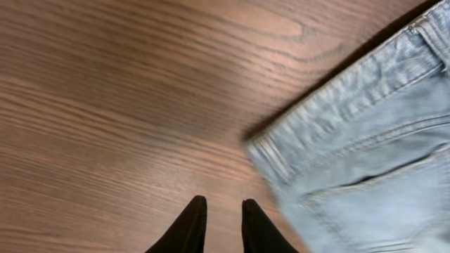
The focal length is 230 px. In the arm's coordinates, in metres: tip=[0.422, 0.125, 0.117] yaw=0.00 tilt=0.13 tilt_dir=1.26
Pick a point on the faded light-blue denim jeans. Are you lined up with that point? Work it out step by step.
Faded light-blue denim jeans: pixel (350, 157)
Spot straight below the gripper: (219, 120)
Offset right in the picture ~ 0.132 m
Offset up in the picture ~ -0.039 m
Picture right, in the arm's axes = (cos(yaw), sin(yaw)) = (cos(0.00), sin(0.00)) = (1.000, 0.000)
Picture up, in the arm's axes = (-sin(yaw), cos(yaw)) = (0.000, 1.000)
Move = offset right * picture right + offset up * picture up = 0.132 * (1.000, 0.000) + (-0.039) * (0.000, 1.000) = (0.132, -0.039) m
Goal = tip + move = (0.422, 0.125) + (0.132, -0.039) = (0.554, 0.086) m
Length of the move = sqrt(0.132**2 + (-0.039)**2) = 0.138 m
Lined up (within 0.02 m)? 0.138 >= 0.02, so no
